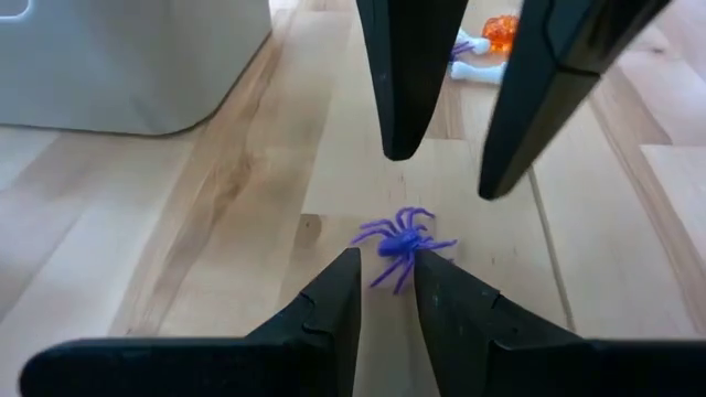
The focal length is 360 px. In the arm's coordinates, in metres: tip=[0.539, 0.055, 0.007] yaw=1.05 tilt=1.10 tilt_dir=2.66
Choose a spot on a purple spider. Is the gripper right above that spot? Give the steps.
Purple spider: at (403, 240)
Where the gripper would land: (389, 274)
Error right in the image ≈ 0.005 m
Error up in the image ≈ 0.011 m
Image right, in the arm's axes = (cos(yaw), sin(yaw)) = (cos(1.05), sin(1.05)) = (0.498, 0.867)
Image up, in the arm's axes = (-sin(yaw), cos(yaw)) = (-0.867, 0.498)
Move = error right * image right + error up * image up = 0.005 * (0.498, 0.867) + 0.011 * (-0.867, 0.498) = (-0.007, 0.010) m
New position = tip + move = (0.539, 0.055) + (-0.007, 0.010) = (0.532, 0.065) m
Distance to move = sqrt((-0.007)^2 + 0.010^2) = 0.012 m
Lined up (within 0.02 m)? 0.012 < 0.02, so yes
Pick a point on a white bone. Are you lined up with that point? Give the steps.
White bone: at (464, 72)
Where the gripper would land: (389, 274)
Error right in the image ≈ 0.044 m
Error up in the image ≈ 0.107 m
Image right, in the arm's axes = (cos(yaw), sin(yaw)) = (cos(1.05), sin(1.05)) = (0.498, 0.867)
Image up, in the arm's axes = (-sin(yaw), cos(yaw)) = (-0.867, 0.498)
Move = error right * image right + error up * image up = 0.044 * (0.498, 0.867) + 0.107 * (-0.867, 0.498) = (-0.071, 0.091) m
New position = tip + move = (0.539, 0.055) + (-0.071, 0.091) = (0.468, 0.146) m
Distance to move = sqrt((-0.071)^2 + 0.091^2) = 0.115 m
Lined up (within 0.02 m)? 0.115 >= 0.02, so no
